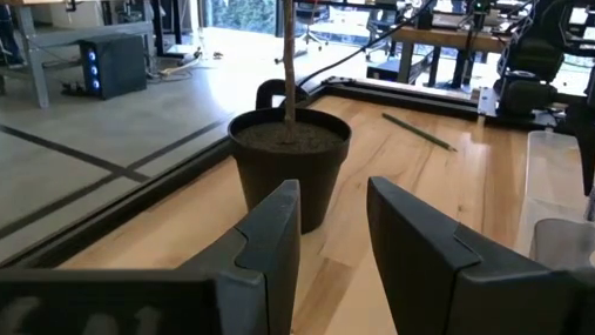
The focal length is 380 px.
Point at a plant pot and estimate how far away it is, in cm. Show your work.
Location: (268, 167)
Endpoints: (231, 143), (335, 180)
Size in pixels = sqrt((335 - 231)^2 + (180 - 143)^2) = 110 px
Physical size ≈ 10.3 cm
Distance = focal length * physical size / size in pixels = 380 * 10.3 / 110 = 35.6 cm
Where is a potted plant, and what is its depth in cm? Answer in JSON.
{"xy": [289, 141], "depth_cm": 38.0}
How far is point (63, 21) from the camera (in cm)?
350.8
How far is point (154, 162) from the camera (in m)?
2.278
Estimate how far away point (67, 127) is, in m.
2.682
